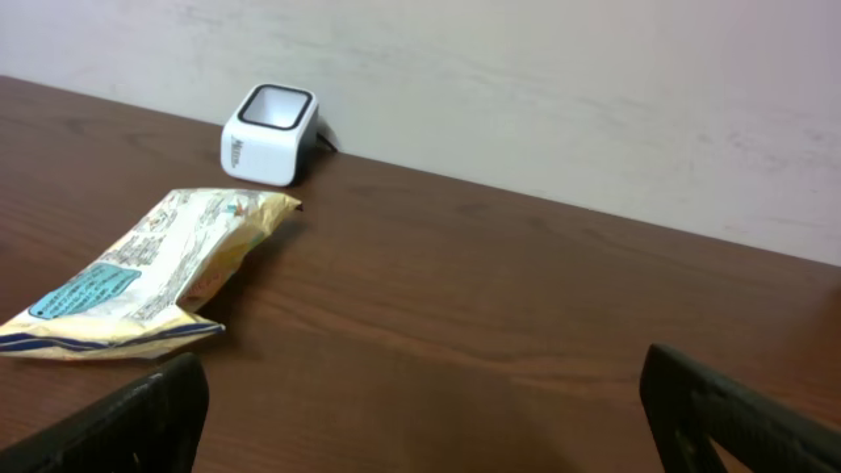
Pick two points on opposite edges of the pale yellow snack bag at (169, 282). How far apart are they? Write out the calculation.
True span: about 19.6 cm
Edge pixels: (72, 359), (282, 193)
Apparent span = sqrt((282 - 72)^2 + (359 - 193)^2) = 268 px
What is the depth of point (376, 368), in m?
0.305
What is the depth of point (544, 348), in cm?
35.4
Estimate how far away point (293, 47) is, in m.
0.568
